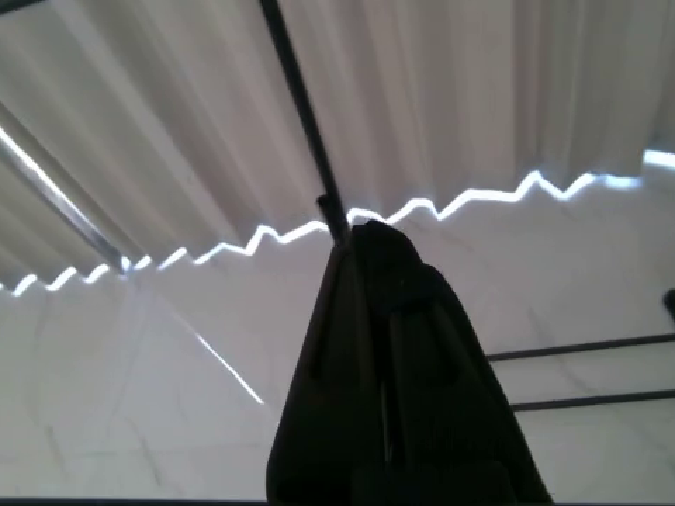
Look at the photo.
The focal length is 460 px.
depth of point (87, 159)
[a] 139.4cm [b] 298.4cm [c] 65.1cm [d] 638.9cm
[a] 139.4cm

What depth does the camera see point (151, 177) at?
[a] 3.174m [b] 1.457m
[b] 1.457m

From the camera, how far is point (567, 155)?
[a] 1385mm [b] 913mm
[a] 1385mm

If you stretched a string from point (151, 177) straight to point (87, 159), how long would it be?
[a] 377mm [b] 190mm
[b] 190mm

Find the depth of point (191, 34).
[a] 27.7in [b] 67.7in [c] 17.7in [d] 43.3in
[d] 43.3in

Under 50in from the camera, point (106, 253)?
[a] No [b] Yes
[a] No

